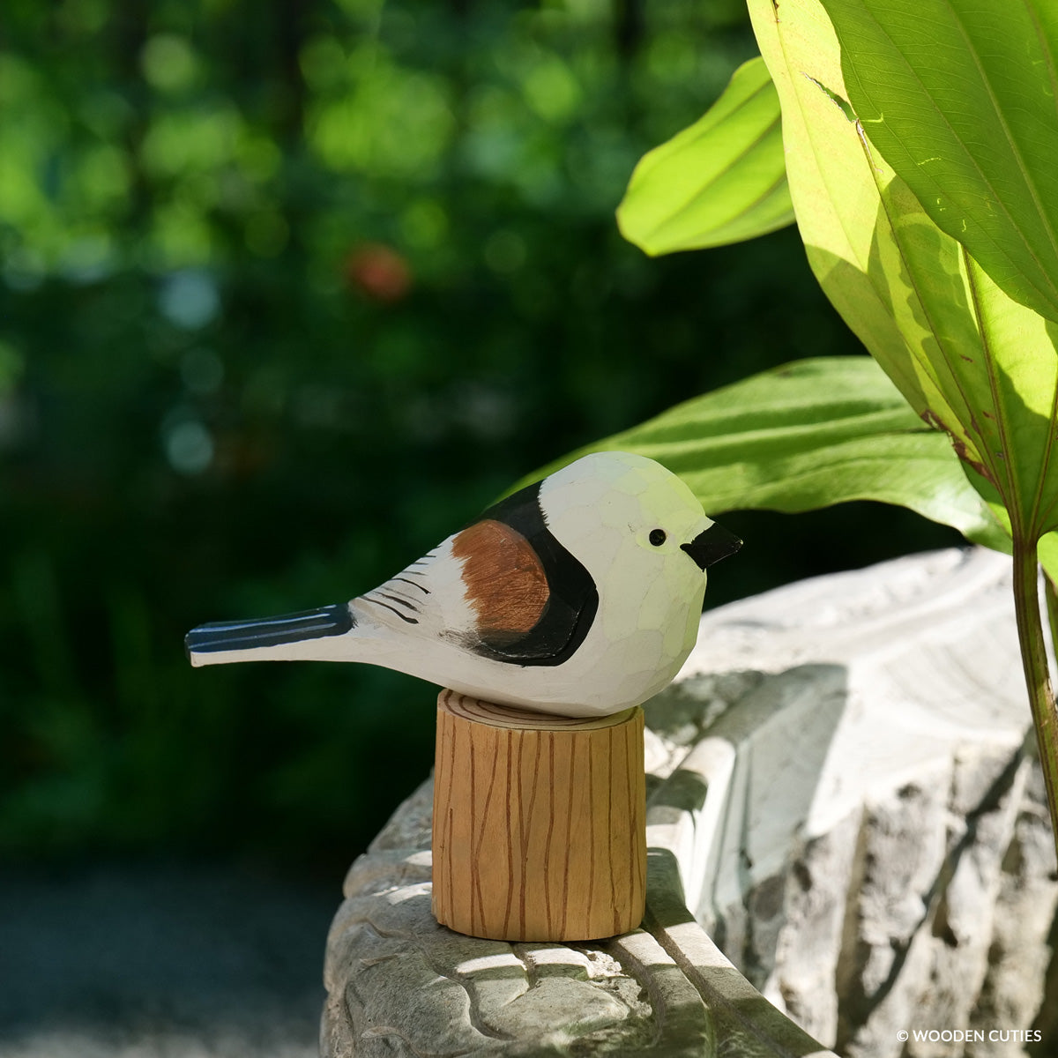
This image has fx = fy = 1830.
> Tell which is farther away: the green leaf at (809, 445) or the cylindrical wood stand at (539, 822).
(a) the green leaf
(b) the cylindrical wood stand
a
> I'm curious how long the wooden bird figurine is.
(a) 21.3 centimetres
(b) 44.4 centimetres
(c) 10.2 centimetres
c
> Teleop here, how wide is the wooden bird figurine so I can set the jaws?
(a) 10.1 centimetres
(b) 6.3 centimetres
(c) 4.0 centimetres
(d) 2.5 centimetres
c
